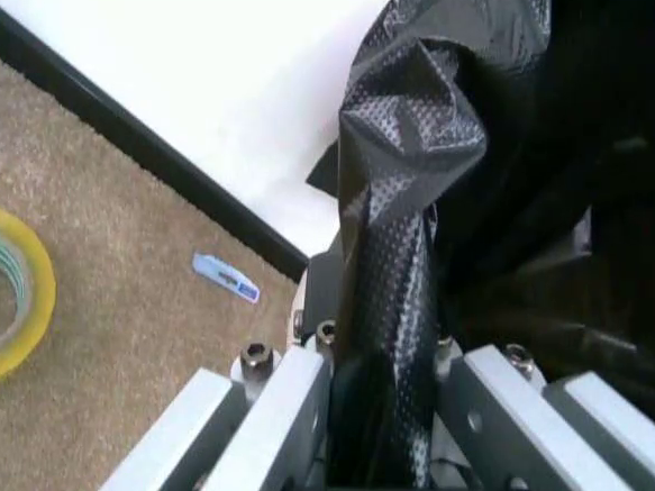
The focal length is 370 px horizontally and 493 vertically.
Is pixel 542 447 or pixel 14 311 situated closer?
pixel 542 447

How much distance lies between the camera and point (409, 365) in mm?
84

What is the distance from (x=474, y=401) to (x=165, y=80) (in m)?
0.402

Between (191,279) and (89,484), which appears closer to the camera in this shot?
(89,484)

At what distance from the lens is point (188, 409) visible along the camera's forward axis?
0.074 meters

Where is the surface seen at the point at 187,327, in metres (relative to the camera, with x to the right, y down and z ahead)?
(-0.179, 0.079, 0.464)

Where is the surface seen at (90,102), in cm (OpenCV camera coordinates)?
(-27.1, -12.2, 41.3)

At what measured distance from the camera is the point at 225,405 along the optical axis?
0.256ft

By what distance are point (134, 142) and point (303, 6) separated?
0.852 feet

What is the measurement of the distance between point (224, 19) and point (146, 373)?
0.300 m

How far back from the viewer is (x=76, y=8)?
343 millimetres

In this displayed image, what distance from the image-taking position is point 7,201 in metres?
0.361

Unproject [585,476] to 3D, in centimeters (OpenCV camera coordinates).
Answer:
(4.2, 2.8, 5.8)

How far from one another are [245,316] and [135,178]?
0.202 meters

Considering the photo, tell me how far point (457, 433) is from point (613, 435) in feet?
0.101

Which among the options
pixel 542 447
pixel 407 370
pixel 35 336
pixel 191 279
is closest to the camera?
pixel 542 447

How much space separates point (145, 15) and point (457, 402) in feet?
1.230

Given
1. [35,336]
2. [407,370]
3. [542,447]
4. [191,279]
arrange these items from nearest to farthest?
[542,447] < [407,370] < [35,336] < [191,279]

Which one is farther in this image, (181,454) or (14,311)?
(14,311)

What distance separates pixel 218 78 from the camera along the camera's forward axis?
377 millimetres

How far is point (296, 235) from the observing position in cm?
54.5

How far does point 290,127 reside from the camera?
41.0cm

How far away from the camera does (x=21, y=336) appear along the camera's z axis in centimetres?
31.2
